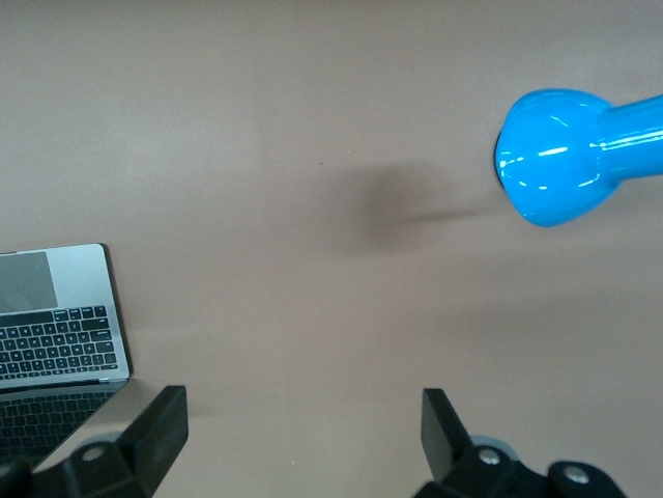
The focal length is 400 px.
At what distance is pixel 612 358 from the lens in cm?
59.7

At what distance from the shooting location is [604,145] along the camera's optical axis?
11.18 inches

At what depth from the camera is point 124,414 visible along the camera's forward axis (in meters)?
0.626

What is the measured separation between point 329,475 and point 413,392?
19.4 cm

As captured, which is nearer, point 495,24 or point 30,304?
point 495,24

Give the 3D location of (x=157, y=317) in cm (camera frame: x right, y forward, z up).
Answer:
(-26.5, 60.0, -10.1)

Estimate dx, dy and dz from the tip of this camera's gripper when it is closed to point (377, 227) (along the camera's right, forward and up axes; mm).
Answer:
(73, 409, 92)

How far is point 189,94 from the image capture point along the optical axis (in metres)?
0.548

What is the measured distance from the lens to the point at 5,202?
22.66 inches

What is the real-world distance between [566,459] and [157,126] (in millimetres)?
793

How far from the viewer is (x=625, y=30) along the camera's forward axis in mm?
524

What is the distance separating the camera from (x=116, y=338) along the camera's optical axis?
59.9 centimetres

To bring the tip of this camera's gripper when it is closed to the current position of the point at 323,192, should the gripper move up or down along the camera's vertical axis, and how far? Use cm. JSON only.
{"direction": "up", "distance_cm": 14.2}

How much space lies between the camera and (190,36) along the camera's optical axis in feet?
1.757

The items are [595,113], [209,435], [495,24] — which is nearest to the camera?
[595,113]

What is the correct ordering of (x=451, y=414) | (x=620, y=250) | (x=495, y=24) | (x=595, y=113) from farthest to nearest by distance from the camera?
1. (x=620, y=250)
2. (x=495, y=24)
3. (x=595, y=113)
4. (x=451, y=414)

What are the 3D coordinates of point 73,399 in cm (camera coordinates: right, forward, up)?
(-37.0, 56.3, -21.2)

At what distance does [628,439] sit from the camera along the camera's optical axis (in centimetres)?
61.8

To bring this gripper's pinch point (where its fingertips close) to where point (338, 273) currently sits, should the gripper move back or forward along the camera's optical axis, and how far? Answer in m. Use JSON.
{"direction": "forward", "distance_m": 0.420}

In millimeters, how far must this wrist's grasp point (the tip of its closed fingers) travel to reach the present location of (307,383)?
472

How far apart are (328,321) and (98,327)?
345 millimetres

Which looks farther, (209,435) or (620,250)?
(209,435)

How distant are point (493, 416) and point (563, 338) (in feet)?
0.520

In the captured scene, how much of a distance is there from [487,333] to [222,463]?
463 mm

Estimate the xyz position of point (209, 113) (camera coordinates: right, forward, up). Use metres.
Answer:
(-0.172, 0.551, 0.189)

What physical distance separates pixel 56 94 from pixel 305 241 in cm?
40.0

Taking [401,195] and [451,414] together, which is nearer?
[451,414]
